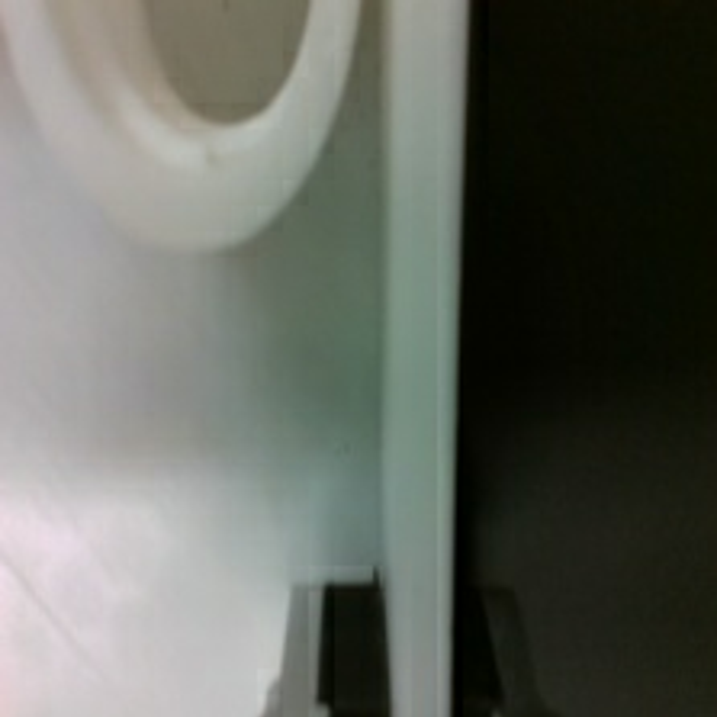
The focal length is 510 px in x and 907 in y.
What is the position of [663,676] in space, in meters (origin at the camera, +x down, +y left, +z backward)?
(0.036, -0.062, -0.103)

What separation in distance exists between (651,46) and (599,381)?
32mm

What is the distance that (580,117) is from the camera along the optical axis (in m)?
0.083

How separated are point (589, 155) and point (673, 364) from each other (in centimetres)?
2.8

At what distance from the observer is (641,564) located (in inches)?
3.87

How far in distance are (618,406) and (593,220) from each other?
21mm

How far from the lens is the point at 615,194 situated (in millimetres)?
86

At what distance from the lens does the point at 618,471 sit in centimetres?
9.5

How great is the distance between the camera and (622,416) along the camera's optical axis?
9.3cm

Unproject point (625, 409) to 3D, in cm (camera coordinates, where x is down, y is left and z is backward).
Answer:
(0.5, -4.9, -9.3)

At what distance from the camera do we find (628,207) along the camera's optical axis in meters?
0.086

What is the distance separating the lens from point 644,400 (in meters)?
0.092

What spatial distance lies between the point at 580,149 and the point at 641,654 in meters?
0.059

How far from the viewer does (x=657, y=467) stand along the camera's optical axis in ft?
0.311

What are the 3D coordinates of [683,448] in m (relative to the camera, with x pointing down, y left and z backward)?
(0.009, -0.060, -0.094)

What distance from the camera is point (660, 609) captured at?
100 millimetres
